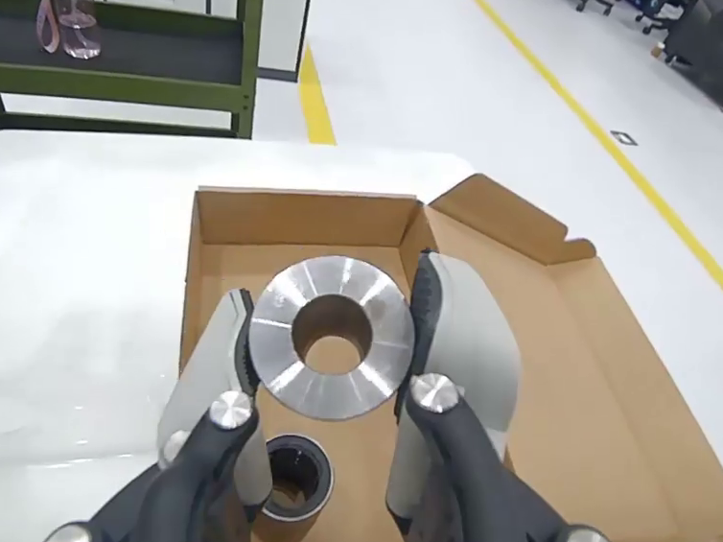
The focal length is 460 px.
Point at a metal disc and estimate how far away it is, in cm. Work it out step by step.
Location: (332, 294)
Edge pixels: (253, 364), (409, 312)
Size in pixels = sqrt((409 - 253)^2 + (364 - 312)^2) = 164 px
Physical size ≈ 4.0 cm
Distance from the camera = focal length * physical size / size in pixels = 460 * 4.0 / 164 = 11.2 cm
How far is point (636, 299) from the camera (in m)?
1.439
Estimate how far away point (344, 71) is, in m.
2.008
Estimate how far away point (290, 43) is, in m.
1.822
